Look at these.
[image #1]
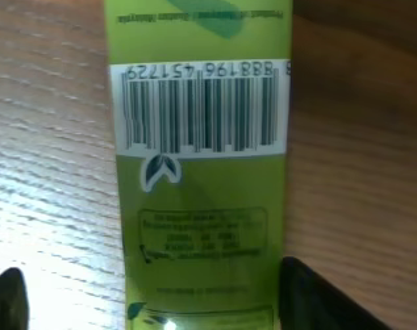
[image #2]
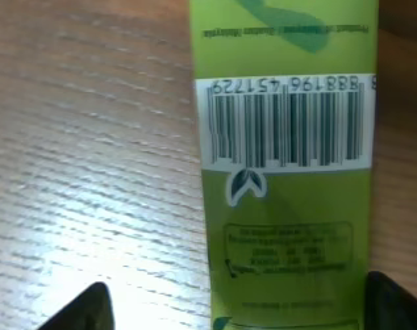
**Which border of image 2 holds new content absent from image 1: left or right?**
Left

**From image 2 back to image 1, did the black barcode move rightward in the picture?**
No

